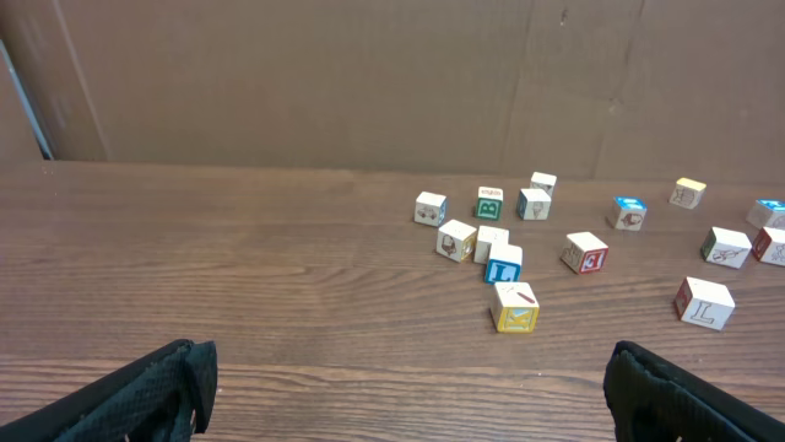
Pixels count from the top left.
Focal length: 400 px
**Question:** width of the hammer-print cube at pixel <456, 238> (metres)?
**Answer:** 0.040m

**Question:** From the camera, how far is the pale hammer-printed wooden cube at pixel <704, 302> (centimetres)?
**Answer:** 33.8cm

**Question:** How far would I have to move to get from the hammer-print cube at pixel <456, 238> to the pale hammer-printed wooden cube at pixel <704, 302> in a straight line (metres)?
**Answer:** 0.220m

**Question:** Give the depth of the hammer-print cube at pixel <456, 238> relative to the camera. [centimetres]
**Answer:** 40.7cm

